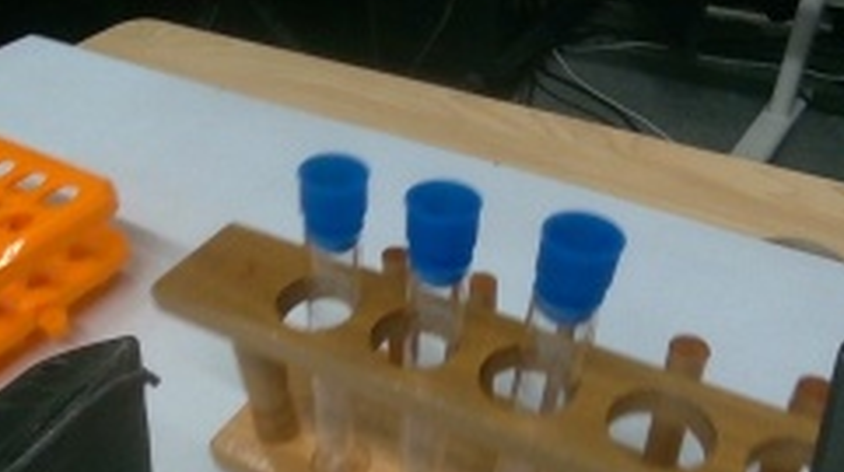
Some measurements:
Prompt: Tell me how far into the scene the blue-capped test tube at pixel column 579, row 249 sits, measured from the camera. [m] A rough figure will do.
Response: 0.14

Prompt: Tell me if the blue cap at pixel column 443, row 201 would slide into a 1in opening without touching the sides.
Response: yes

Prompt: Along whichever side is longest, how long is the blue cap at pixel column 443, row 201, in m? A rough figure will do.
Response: 0.02

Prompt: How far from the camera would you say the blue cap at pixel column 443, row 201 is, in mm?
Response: 159

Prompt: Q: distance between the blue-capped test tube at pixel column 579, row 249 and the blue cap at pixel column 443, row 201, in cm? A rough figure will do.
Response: 3

